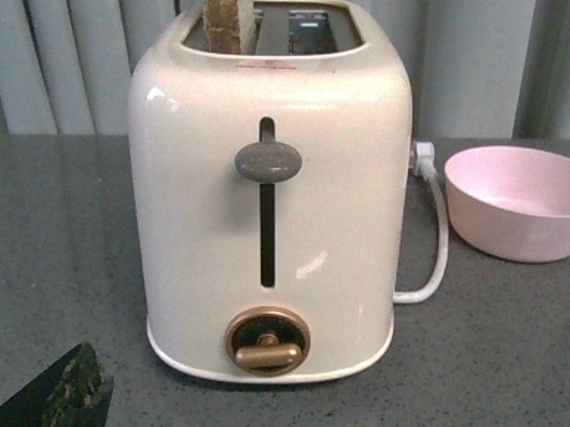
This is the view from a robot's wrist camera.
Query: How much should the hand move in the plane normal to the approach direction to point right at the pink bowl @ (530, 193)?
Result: 0.191 m to the right, 0.147 m down
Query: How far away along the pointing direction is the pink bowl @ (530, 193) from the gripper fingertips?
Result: 0.346 m
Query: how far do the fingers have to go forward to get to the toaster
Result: 0.118 m
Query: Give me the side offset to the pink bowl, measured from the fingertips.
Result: 0.191 m to the right
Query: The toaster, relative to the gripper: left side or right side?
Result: left
